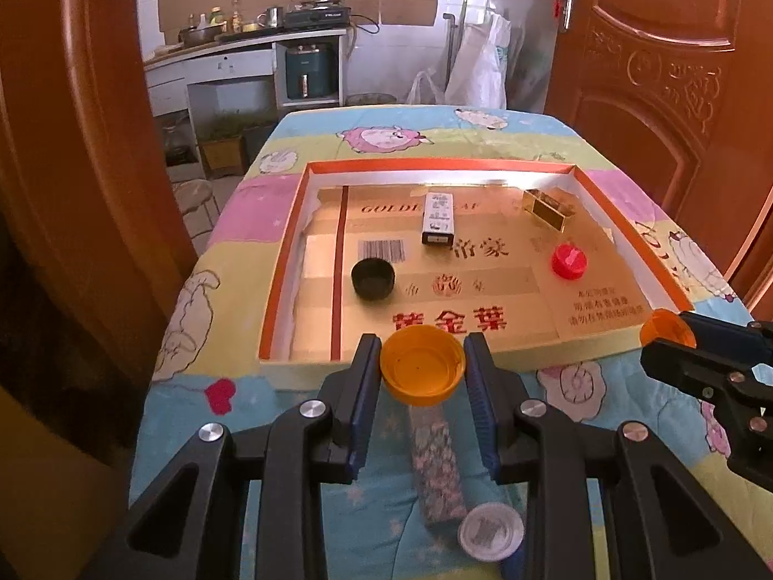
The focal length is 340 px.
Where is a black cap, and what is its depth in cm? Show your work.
Position in the image: (373, 278)
Edges: (369, 257), (377, 301)
Span in pixels = sqrt((377 - 369)^2 + (301 - 257)^2) = 45 px
True span: about 3.2 cm
Depth = focal length * true span / span in pixels = 340 * 3.2 / 45 = 24.2 cm
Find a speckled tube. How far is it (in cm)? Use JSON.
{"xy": [436, 468], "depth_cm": 13.7}
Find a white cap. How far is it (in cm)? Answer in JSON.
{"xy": [490, 532], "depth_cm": 11.8}
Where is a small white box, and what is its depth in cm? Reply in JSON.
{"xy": [439, 217], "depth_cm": 28.2}
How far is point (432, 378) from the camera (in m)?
0.114
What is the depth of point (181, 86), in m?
1.252
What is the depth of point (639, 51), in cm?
58.8
